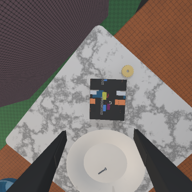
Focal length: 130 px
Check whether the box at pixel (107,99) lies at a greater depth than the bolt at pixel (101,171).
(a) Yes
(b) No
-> b
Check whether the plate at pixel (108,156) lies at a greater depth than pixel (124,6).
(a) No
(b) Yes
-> a
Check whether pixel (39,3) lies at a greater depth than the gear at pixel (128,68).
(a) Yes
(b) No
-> a
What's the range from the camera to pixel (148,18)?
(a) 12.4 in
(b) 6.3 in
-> a
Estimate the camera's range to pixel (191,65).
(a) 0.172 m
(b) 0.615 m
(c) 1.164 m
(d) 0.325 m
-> d
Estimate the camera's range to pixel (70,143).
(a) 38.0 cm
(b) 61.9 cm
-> a
